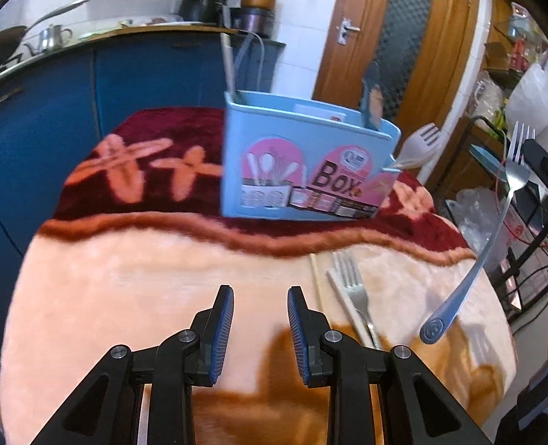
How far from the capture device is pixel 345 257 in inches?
8.07

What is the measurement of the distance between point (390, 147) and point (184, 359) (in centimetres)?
22.2

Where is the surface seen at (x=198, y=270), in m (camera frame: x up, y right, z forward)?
(-0.036, -0.057, 0.166)

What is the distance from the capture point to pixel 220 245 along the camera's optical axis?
188 mm

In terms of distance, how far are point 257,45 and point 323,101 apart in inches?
21.10

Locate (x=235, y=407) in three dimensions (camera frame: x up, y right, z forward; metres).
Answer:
(-0.110, -0.022, 0.104)

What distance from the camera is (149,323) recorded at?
0.420 feet

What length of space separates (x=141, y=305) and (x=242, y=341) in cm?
7.6

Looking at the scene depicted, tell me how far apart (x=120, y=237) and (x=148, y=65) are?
654 mm

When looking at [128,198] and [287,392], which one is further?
[128,198]

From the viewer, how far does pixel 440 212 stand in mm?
512

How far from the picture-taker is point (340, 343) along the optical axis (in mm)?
71

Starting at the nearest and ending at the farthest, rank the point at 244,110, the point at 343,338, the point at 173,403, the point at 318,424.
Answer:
the point at 173,403 < the point at 343,338 < the point at 318,424 < the point at 244,110

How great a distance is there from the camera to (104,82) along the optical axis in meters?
0.40

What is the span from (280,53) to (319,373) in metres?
1.66

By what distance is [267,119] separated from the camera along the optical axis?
15.6 centimetres

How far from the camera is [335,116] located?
223 mm

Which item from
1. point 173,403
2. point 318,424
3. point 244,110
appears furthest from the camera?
point 244,110

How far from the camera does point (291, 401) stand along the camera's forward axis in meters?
0.11

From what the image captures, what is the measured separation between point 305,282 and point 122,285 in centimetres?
14.3

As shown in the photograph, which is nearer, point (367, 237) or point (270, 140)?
point (270, 140)

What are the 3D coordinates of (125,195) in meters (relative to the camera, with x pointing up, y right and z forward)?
(0.030, -0.158, 0.208)

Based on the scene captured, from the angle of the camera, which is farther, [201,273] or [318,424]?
[201,273]
